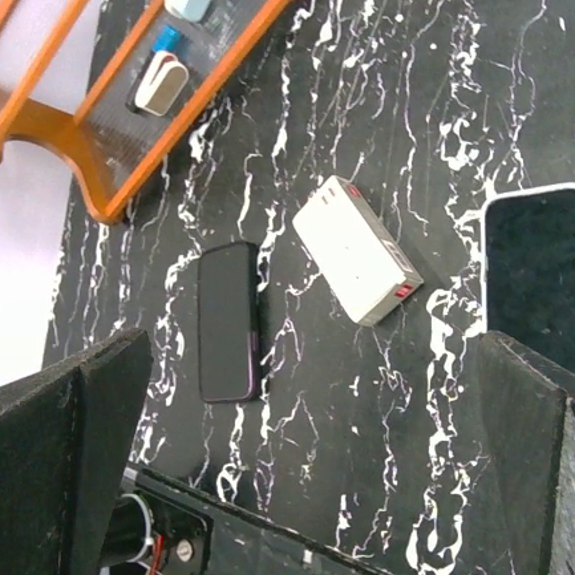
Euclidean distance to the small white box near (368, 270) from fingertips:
28.7 cm.
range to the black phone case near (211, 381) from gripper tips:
43.8 cm.
